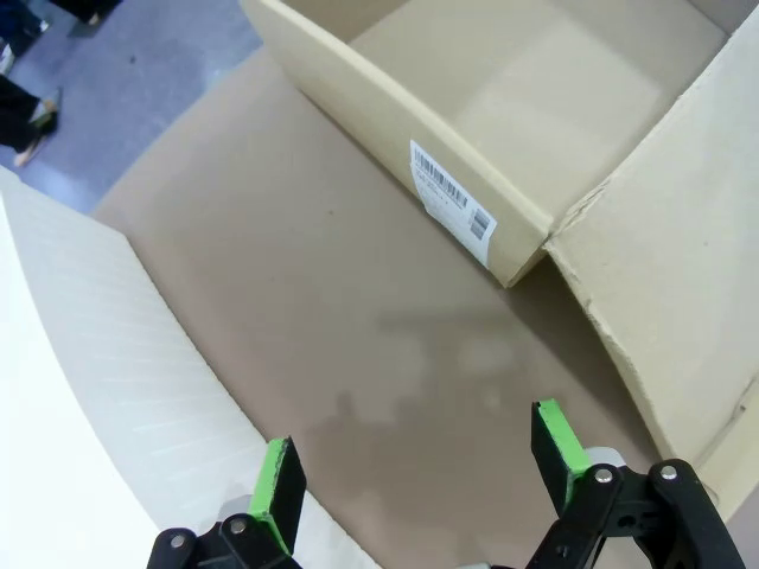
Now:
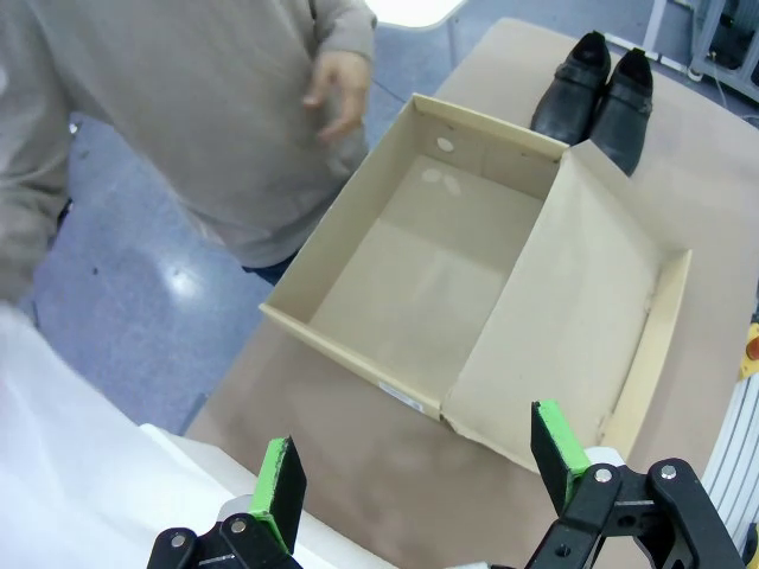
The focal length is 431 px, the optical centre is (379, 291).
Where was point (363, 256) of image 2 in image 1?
out of view
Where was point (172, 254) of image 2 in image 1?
[218, 49]
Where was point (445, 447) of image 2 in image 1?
[493, 335]
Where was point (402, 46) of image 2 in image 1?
out of view
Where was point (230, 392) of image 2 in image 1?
[168, 152]
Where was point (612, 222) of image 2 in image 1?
out of view
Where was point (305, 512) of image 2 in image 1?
[214, 375]
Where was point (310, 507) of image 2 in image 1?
[225, 369]
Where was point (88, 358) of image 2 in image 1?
[101, 147]
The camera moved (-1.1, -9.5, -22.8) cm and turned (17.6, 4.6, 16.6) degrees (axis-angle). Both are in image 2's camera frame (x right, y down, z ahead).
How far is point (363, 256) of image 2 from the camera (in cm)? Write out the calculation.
Match in image 1: out of view, so can't triangulate
Depth ~ 56.9 cm
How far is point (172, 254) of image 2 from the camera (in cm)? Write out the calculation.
Match in image 1: (218, 49)
Lens distortion: too large to triangulate
Depth ~ 187.6 cm
